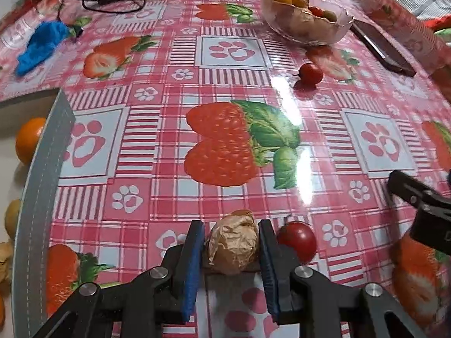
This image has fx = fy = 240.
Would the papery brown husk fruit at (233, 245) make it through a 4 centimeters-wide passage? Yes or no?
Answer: Yes.
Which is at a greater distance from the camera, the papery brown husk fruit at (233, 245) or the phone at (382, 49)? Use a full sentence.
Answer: Between the papery brown husk fruit at (233, 245) and the phone at (382, 49), the more distant from the lens is the phone.
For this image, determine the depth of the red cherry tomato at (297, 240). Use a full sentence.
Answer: The range from the camera to the red cherry tomato at (297, 240) is 10.9 centimeters.
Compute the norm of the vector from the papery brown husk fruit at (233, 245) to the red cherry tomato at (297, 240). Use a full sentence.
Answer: As the crow flies, the papery brown husk fruit at (233, 245) to the red cherry tomato at (297, 240) is 3.4 centimeters.
